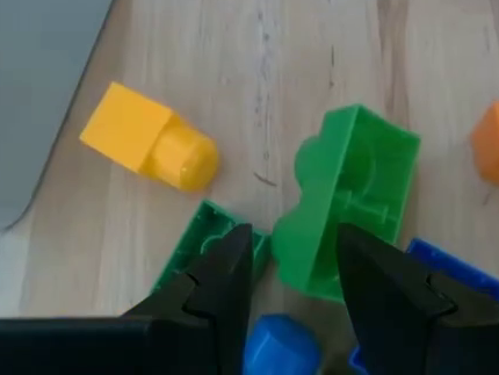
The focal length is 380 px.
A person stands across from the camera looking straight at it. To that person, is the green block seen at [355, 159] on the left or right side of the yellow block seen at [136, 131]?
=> left
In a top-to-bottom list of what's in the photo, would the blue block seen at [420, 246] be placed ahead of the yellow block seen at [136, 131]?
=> no
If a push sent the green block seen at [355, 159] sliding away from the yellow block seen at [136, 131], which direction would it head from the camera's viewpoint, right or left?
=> right
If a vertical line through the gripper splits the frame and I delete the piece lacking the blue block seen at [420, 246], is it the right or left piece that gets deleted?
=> left
